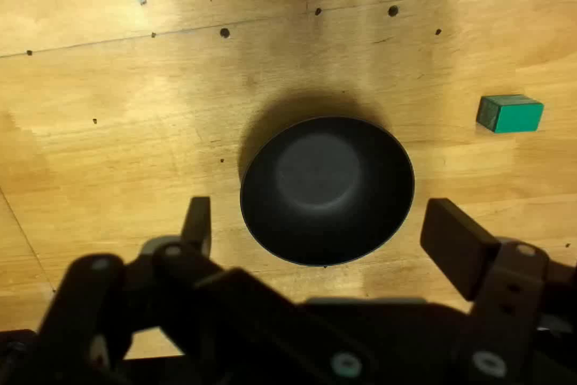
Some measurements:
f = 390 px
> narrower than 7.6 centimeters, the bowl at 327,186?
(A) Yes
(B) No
B
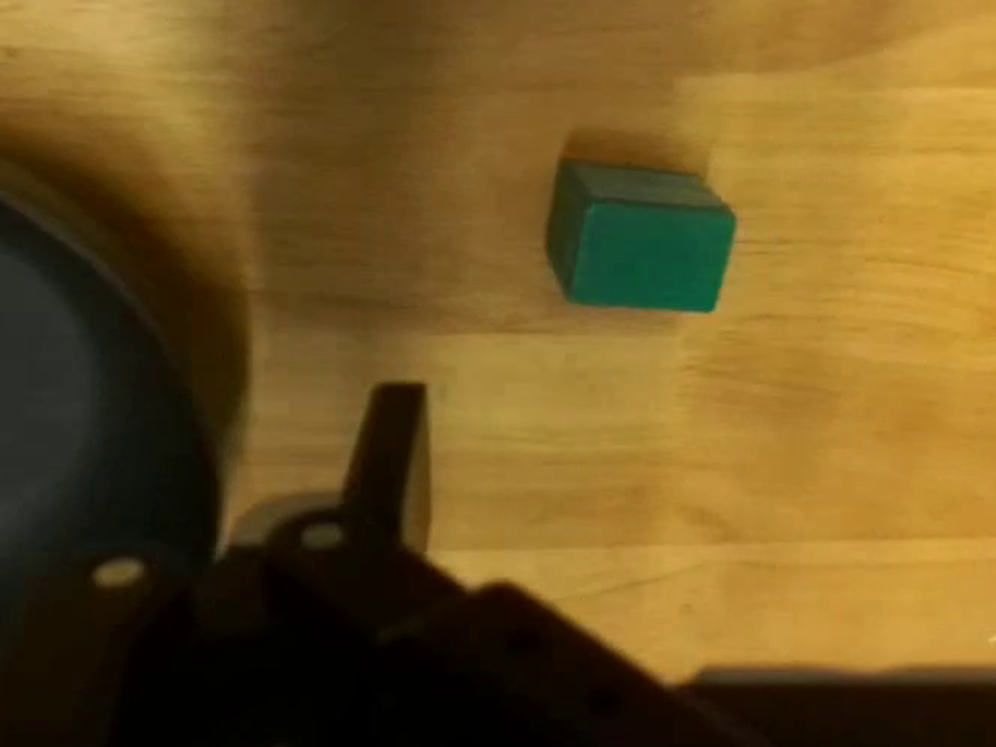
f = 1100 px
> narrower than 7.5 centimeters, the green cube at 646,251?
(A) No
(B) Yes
B
